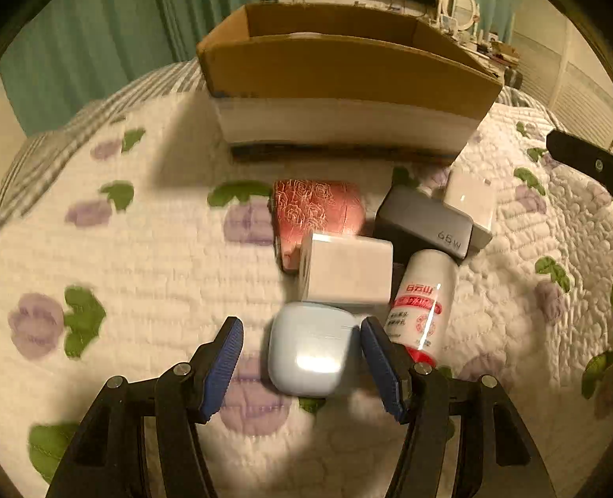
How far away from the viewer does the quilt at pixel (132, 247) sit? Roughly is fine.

Approx. 5 inches

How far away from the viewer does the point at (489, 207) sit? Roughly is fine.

Approx. 6 inches

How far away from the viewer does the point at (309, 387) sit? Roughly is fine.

Approx. 4 inches

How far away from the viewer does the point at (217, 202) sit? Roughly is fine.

Approx. 7 inches

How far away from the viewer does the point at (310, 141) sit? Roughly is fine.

Approx. 7 inches

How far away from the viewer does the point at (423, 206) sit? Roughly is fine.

Approx. 6 inches

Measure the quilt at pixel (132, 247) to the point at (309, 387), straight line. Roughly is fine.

Approx. 6 inches

